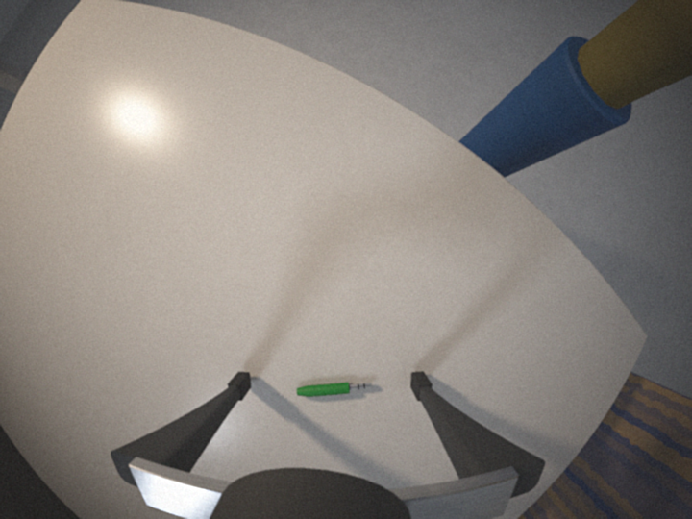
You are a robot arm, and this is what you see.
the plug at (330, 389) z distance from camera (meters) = 0.163
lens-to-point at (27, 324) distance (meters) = 0.169
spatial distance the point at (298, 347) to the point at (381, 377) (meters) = 0.054
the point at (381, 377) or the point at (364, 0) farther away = point at (364, 0)
